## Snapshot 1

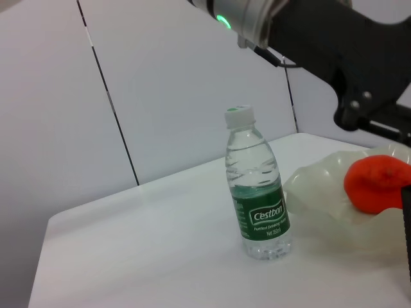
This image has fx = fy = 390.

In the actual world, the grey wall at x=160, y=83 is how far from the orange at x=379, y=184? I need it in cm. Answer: 52.9
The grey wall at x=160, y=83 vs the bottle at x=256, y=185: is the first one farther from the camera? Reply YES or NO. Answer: YES
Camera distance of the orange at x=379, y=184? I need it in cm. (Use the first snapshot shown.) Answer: 46.5
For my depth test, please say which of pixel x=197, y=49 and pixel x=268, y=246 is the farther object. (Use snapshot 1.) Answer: pixel x=197, y=49
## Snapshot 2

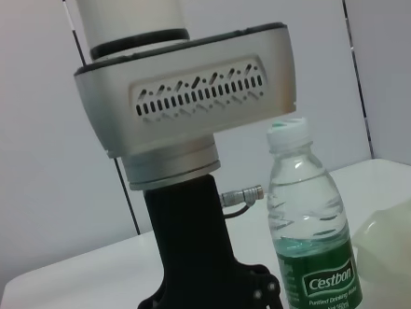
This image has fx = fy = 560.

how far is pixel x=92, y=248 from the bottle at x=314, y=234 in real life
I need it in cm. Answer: 52.2
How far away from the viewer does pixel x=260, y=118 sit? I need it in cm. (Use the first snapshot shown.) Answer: 93.2
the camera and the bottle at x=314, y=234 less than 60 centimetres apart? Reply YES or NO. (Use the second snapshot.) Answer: YES
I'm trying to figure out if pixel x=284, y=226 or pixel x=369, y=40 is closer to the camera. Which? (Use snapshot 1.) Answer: pixel x=369, y=40
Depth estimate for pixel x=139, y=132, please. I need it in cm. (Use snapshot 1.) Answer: 86.1
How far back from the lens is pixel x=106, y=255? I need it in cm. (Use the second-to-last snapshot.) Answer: 57.4
